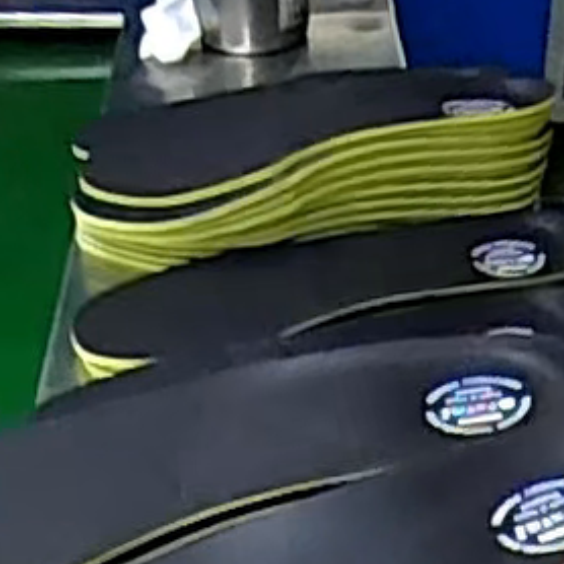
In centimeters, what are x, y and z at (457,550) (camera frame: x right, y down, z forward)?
(6.1, 9.3, 46.1)

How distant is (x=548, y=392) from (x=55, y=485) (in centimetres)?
21.2

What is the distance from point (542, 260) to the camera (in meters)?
0.797

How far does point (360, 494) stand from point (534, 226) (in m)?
0.370

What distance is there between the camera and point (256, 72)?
119.1 centimetres

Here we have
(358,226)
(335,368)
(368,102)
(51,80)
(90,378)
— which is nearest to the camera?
(335,368)

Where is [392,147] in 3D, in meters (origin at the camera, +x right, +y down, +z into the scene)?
(0.064, -0.078, 0.792)

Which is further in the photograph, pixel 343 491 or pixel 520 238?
pixel 520 238

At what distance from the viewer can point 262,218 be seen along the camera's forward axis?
81.0 cm

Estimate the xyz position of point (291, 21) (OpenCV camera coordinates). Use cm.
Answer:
(0.9, -23.0, 123.2)

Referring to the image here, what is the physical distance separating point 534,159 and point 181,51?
1.635ft

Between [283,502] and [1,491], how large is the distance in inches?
5.89

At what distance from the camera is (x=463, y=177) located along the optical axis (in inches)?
31.93

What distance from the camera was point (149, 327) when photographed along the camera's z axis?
778 millimetres

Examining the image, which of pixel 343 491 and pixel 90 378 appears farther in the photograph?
pixel 90 378

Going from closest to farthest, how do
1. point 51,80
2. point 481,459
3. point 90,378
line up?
point 481,459 < point 90,378 < point 51,80

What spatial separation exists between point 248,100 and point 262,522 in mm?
536

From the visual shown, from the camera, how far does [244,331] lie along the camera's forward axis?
2.500 feet

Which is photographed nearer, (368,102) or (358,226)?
(358,226)

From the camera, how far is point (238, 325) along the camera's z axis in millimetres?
768

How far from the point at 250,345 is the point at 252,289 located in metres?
0.072

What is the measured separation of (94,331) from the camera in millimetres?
778

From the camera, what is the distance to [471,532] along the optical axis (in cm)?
46.7
